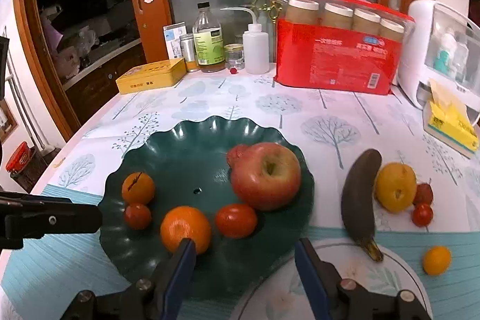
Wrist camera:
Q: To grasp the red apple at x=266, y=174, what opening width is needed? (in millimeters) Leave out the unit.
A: 61
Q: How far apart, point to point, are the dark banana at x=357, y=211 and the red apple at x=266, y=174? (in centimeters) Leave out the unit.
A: 9.6
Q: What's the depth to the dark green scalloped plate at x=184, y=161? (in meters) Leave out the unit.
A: 0.271
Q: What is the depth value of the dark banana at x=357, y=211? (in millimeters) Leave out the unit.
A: 184
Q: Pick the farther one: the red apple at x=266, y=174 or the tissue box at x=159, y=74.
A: tissue box
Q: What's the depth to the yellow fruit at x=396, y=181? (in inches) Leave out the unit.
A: 7.2
